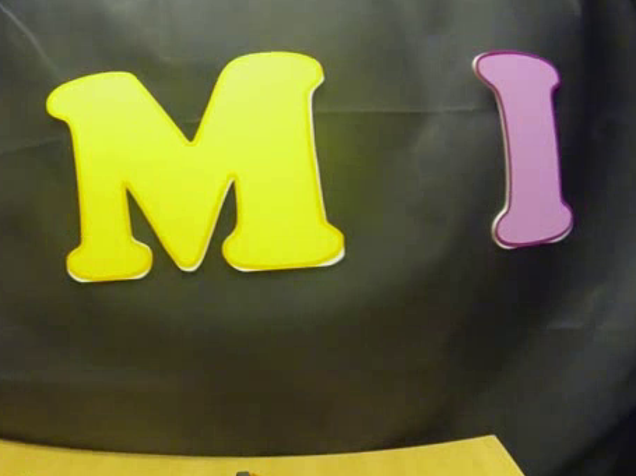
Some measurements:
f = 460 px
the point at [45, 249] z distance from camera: 20.6 inches
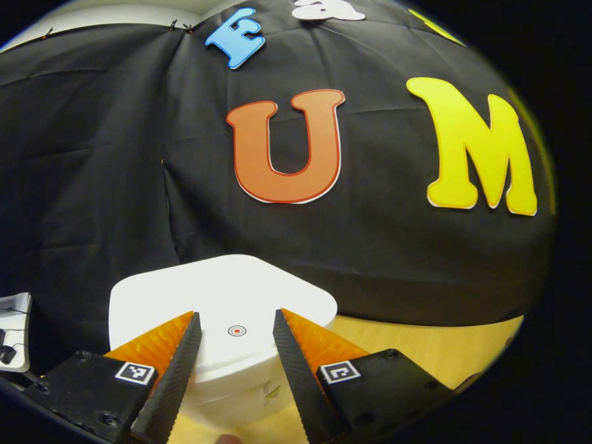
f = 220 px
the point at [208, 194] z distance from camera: 21.7 inches
